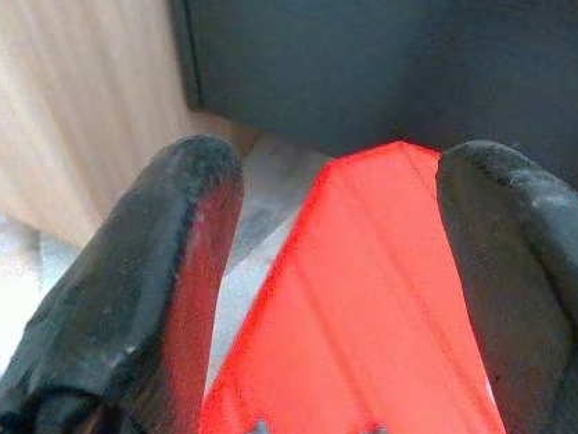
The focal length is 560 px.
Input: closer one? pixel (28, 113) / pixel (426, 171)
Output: Pixel (426, 171)
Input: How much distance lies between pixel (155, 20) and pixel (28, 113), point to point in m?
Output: Approx. 0.154 m
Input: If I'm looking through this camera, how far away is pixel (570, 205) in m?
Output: Approx. 0.068 m
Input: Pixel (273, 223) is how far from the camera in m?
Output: Approx. 0.841 m
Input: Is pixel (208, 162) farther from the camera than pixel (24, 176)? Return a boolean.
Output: False
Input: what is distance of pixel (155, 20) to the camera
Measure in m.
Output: Approx. 0.547 m
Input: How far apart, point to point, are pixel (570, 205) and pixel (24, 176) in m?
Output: Approx. 0.612 m
